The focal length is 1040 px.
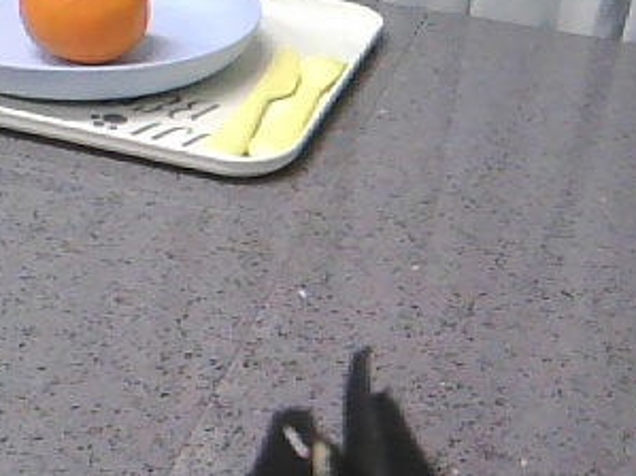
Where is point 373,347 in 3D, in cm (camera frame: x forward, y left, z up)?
(41.8, -2.2, -4.3)

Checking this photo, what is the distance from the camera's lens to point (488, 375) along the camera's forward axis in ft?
1.35

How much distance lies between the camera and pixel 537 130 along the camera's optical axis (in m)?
0.61

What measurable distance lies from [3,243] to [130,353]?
9.5 cm

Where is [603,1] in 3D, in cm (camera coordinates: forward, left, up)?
(75.8, -20.7, 17.3)

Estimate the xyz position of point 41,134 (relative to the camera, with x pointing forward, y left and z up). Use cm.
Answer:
(54.0, 14.3, 5.3)

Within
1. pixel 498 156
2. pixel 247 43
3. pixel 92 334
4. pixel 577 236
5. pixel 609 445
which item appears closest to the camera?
pixel 609 445

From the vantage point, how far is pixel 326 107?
0.59m

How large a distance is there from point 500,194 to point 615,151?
9.9cm

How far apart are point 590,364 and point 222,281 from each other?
0.508 ft

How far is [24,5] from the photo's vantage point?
0.58 meters

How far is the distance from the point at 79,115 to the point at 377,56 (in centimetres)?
21.7

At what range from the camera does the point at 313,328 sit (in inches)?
16.72

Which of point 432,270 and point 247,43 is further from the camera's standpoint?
point 247,43

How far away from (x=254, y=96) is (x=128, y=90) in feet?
0.25

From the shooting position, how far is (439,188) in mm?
539

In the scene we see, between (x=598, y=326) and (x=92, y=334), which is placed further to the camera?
(x=598, y=326)

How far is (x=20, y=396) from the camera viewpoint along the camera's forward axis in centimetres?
37.5

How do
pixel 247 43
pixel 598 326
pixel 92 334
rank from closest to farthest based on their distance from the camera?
pixel 92 334 → pixel 598 326 → pixel 247 43

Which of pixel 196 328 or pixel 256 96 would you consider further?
pixel 256 96

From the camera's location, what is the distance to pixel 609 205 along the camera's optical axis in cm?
54.0

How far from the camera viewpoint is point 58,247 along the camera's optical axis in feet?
1.50

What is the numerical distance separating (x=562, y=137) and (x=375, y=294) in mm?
213
